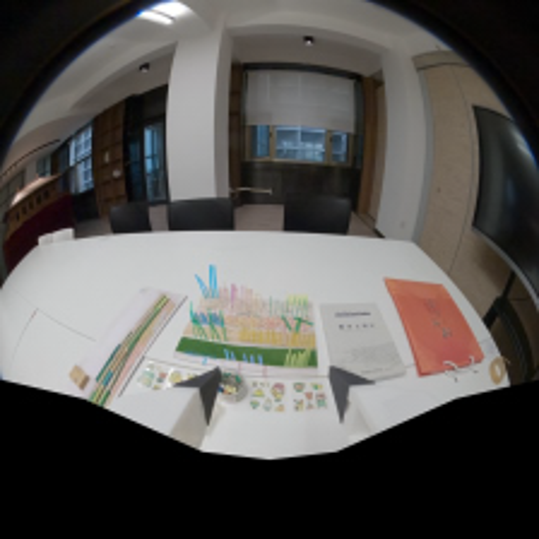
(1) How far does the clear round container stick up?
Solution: 0.019 metres
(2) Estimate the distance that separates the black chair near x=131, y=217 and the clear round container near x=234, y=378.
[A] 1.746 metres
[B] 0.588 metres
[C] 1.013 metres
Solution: A
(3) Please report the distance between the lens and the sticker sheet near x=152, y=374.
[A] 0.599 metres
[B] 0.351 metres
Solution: B
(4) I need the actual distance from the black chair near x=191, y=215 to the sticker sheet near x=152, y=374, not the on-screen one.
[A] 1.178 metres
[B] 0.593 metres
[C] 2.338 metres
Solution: A
